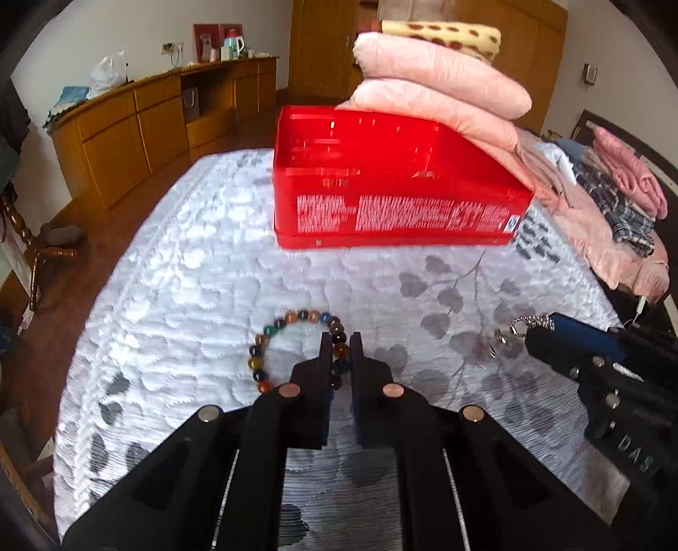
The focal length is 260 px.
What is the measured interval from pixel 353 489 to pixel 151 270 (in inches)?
8.27

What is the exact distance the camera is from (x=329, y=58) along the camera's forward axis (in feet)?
8.745

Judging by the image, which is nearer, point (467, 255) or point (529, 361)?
point (529, 361)

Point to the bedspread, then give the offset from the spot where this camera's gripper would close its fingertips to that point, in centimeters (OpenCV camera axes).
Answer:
[178,296], offset (-11.6, -2.2, 3.0)

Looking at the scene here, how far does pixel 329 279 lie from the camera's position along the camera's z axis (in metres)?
0.187

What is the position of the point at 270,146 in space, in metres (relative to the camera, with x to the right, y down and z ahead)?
(-0.470, -0.878, 1.535)

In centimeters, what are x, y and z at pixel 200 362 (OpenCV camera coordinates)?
(-8.3, 5.0, 13.3)

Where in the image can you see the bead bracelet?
[293,347]

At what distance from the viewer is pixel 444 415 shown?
0.068 metres

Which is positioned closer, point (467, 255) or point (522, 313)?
point (522, 313)

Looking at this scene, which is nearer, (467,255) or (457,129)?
(467,255)

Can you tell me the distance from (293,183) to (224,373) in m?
0.123

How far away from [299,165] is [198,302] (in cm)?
22.5

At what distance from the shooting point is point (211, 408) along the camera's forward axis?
65mm

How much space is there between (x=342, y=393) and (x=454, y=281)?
0.415 ft

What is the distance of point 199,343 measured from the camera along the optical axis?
0.141 meters

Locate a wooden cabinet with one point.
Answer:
(145, 125)

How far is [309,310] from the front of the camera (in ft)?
0.550

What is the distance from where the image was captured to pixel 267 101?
2.124 m

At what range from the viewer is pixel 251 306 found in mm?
164
